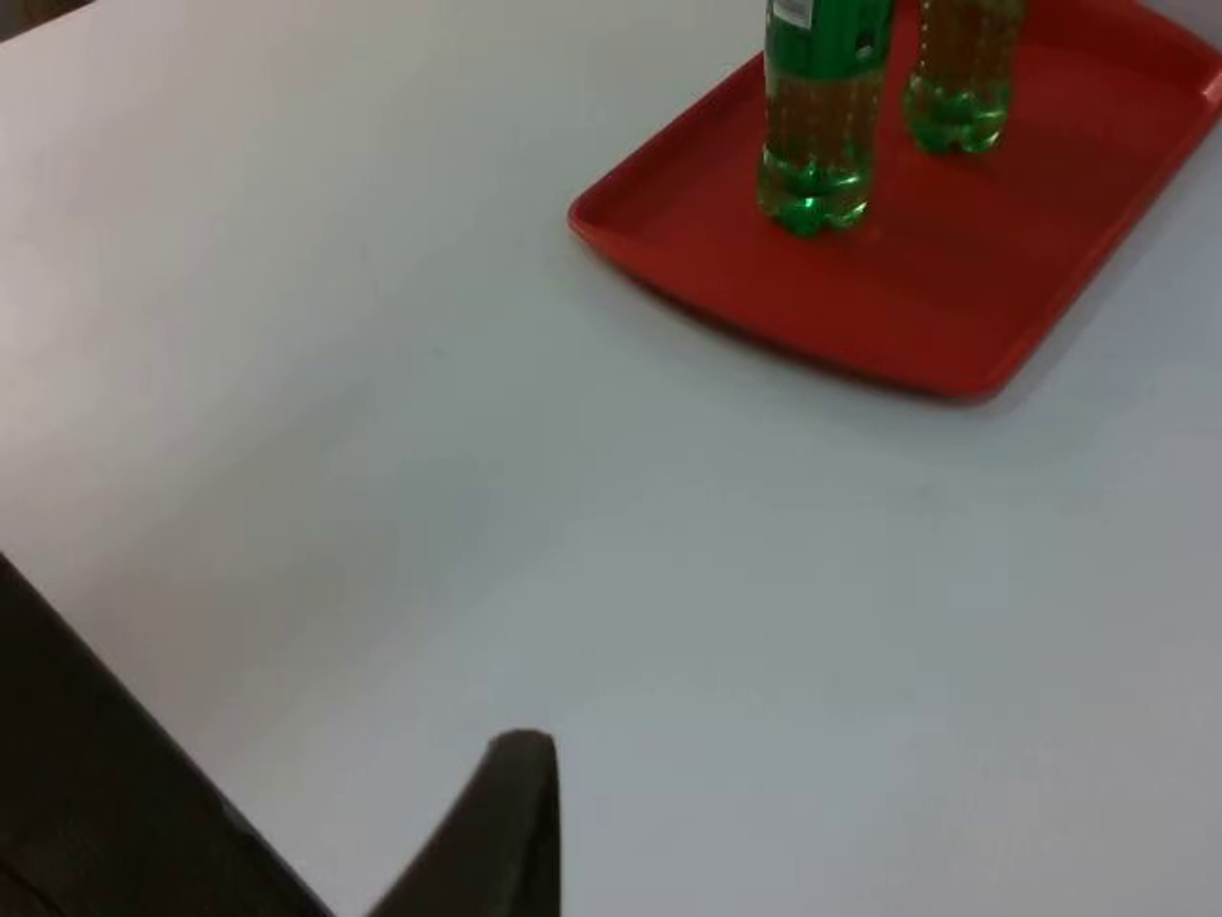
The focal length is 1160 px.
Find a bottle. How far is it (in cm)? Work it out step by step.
Location: (825, 48)
Endpoints: (769, 113), (876, 119)
Apparent span = sqrt((876 - 769)^2 + (119 - 113)^2) = 107 px
Real span: about 5.3 cm
Depth = focal length * real span / apparent span = 1160 * 5.3 / 107 = 57.5 cm
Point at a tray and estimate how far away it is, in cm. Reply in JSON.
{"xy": [940, 295], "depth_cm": 59.1}
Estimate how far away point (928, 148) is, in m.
0.673
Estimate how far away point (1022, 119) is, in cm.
68.9
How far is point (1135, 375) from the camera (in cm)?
54.8
